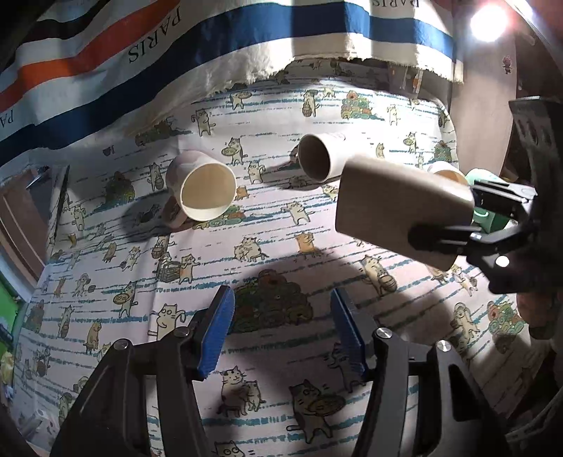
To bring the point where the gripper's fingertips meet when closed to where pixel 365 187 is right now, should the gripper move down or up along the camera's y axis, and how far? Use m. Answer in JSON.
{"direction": "up", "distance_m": 0.068}

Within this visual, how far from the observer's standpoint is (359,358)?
0.227 feet

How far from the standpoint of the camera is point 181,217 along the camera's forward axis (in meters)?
0.27

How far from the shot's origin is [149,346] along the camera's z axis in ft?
0.22

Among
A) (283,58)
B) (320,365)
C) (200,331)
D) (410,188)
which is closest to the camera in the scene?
(200,331)

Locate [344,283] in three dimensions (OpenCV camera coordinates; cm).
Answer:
(6.2, 4.7, 19.8)

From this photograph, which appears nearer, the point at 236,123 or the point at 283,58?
the point at 283,58

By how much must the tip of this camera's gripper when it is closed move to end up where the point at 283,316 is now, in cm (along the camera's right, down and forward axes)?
(0.2, 3.6, 4.7)

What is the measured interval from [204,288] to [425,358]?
0.20m

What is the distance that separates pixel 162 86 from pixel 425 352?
36.6 centimetres

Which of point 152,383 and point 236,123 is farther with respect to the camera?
point 236,123

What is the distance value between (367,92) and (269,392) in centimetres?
50.0

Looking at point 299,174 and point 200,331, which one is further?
point 299,174

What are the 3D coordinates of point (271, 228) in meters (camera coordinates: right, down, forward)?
(-0.011, -0.007, 0.267)

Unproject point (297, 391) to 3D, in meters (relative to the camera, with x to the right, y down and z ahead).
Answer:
(0.012, 0.116, 0.128)

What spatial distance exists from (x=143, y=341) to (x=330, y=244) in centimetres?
22.3

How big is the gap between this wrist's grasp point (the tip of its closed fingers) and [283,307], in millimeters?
62

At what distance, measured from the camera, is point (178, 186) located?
0.24m

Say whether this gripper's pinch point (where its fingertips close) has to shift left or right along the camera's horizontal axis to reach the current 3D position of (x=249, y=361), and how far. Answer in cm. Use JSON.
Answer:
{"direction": "left", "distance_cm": 2.4}

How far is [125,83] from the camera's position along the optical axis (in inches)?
8.22

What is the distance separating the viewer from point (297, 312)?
7.06 inches

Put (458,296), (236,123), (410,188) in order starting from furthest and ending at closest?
(236,123), (458,296), (410,188)

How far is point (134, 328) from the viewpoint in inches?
6.51

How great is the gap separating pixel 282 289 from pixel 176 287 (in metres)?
0.11

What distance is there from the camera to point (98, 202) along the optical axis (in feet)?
1.05

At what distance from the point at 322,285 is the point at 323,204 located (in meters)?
0.14

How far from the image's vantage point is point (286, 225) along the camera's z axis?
0.27 meters
